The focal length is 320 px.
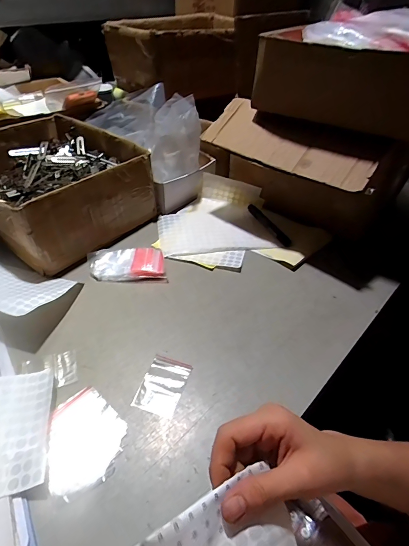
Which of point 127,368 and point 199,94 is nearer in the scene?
point 127,368

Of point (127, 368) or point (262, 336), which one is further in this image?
point (262, 336)

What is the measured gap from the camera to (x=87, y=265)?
0.520 metres

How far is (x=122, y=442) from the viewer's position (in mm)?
330

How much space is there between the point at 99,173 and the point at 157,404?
0.354 meters

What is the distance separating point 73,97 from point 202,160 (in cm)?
32.3

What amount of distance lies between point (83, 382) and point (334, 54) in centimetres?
51.3

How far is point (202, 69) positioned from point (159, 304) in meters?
0.581

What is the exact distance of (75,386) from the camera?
37.3cm

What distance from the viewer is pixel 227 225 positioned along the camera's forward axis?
0.604m

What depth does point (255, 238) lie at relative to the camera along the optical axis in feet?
1.899

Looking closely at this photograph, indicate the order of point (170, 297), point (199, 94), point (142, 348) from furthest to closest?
1. point (199, 94)
2. point (170, 297)
3. point (142, 348)

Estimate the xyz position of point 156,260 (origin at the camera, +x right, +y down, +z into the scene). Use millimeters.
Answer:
(-78, -21, 512)

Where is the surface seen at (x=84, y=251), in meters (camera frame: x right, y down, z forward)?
(-0.200, -0.035, 0.530)

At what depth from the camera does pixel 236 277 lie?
513mm

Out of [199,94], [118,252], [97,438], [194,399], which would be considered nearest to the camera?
[97,438]

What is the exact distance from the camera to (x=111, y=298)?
46.6cm

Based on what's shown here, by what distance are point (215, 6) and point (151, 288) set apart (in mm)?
816

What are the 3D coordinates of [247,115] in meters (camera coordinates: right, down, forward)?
(0.074, -0.267, 0.541)

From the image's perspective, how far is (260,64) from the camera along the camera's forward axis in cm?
47.2

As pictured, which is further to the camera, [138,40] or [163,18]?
[163,18]

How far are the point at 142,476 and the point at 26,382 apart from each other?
0.563 feet

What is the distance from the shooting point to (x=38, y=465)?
300 mm
